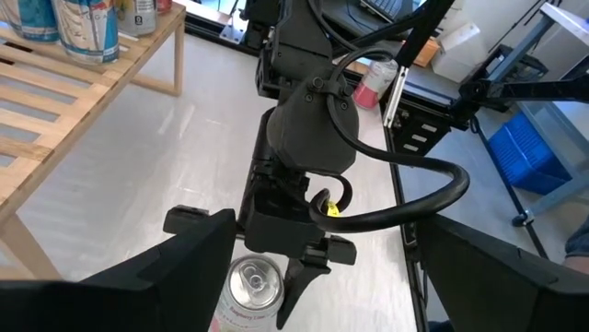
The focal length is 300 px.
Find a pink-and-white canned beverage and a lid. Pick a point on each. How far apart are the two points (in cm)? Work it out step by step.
Pink-and-white canned beverage: pixel (252, 294), depth ≈ 25.8 cm
Lid: pixel (254, 273), depth ≈ 26.9 cm
Offset in the image plane ≈ 1.5 cm
Depth offset = 26.9 - 25.8 = 1.1 cm
Straight-line distance = √(offset in the image plane² + depth offset²) = √(1.5² + 1.1²) = 1.9 cm
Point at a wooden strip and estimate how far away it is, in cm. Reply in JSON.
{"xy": [40, 81], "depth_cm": 27.9}
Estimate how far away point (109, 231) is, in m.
0.38
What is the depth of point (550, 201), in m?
1.94
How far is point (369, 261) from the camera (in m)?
0.48
